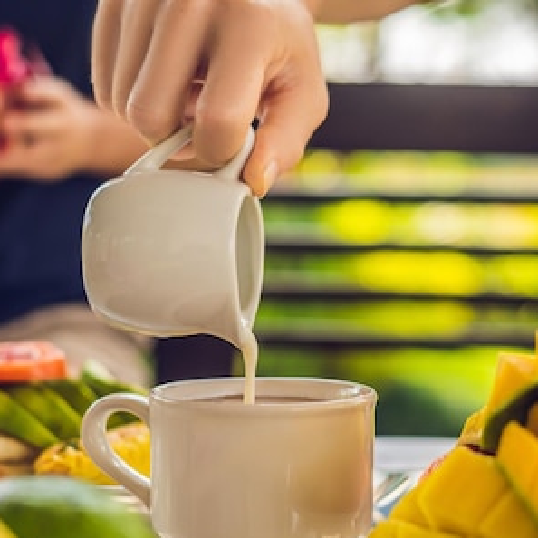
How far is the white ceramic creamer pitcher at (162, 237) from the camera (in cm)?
86.1
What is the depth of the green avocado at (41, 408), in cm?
100.7
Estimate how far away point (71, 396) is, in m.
1.022
